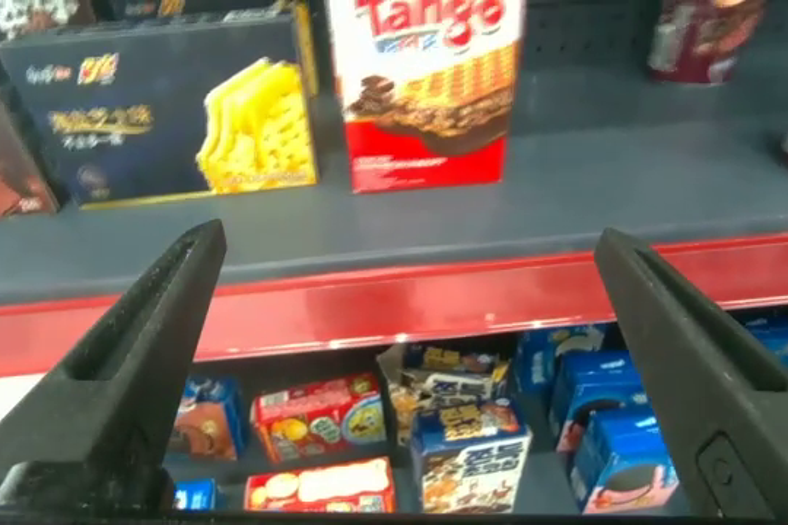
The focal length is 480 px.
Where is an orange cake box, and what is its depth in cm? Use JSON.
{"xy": [348, 487], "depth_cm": 48.5}
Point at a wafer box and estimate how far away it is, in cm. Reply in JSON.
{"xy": [425, 53], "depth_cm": 25.2}
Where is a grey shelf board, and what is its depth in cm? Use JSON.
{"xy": [642, 155], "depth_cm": 32.2}
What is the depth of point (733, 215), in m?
0.27
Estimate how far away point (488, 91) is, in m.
0.27
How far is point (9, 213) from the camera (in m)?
0.31
